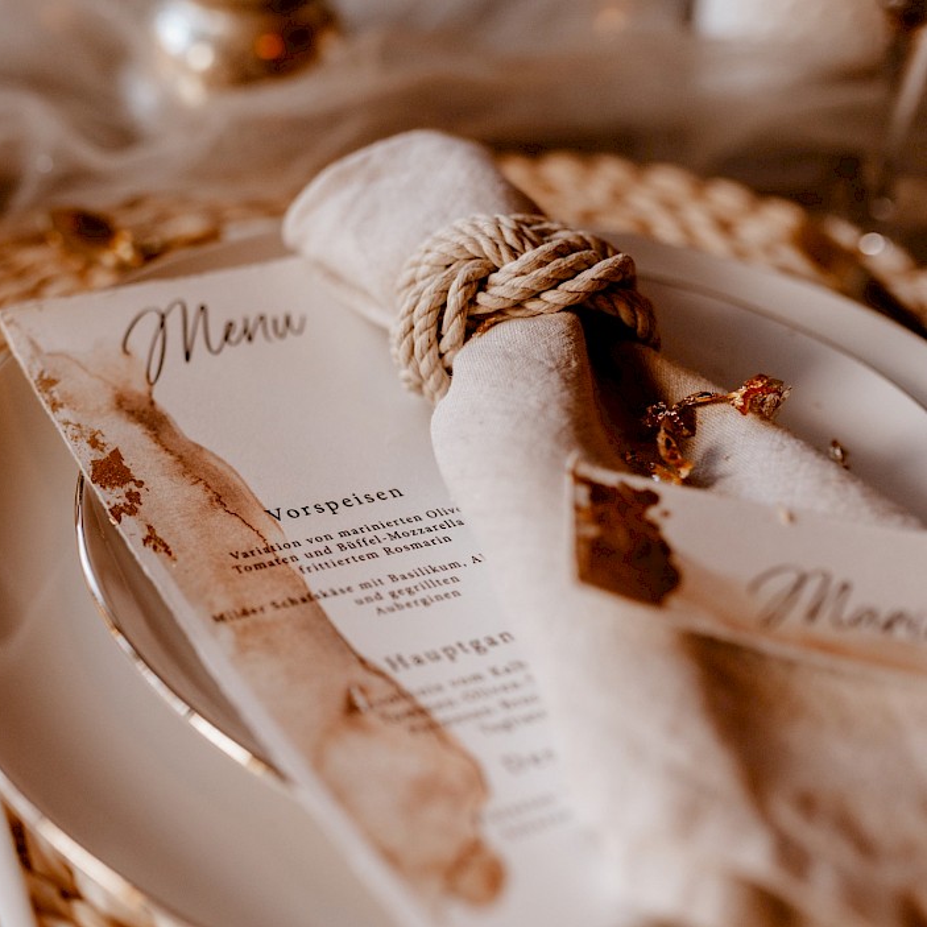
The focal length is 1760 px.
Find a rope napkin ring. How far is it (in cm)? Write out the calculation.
Location: (505, 288)
Endpoints: (397, 317), (632, 259)
Apparent size = sqrt((632 - 397)^2 + (317 - 259)^2) = 242 px
Real size: about 5.2 cm
Distance from the camera = focal length * real size / apparent size = 1760 * 5.2 / 242 = 37.8 cm
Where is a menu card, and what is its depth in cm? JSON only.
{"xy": [331, 595], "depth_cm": 34.8}
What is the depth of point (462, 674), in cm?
33.2
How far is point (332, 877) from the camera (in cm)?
31.5
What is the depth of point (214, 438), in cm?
38.6
